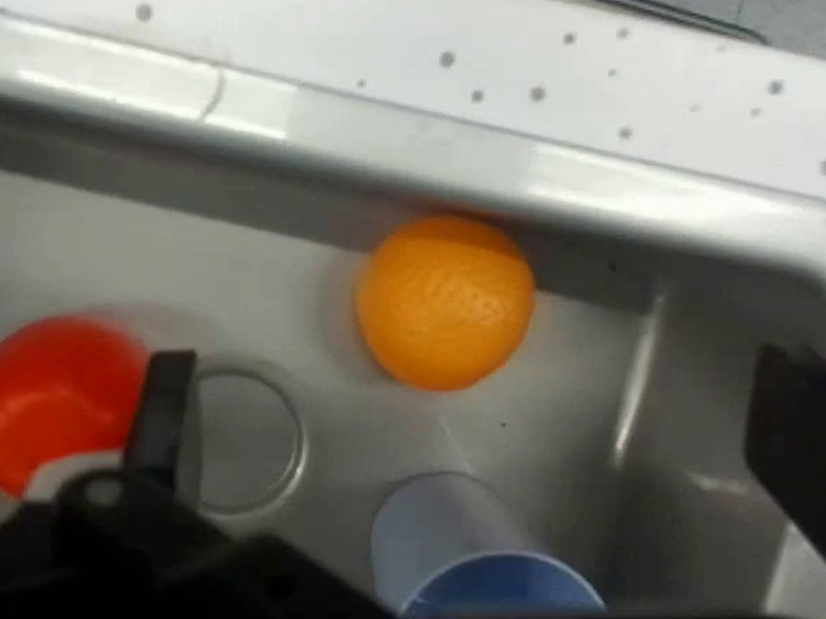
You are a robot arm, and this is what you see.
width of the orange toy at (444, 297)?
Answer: About 0.041 m.
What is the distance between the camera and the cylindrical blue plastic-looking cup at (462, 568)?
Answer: 0.205 m from the camera.
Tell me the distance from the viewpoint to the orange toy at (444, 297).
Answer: Approximately 0.232 m.
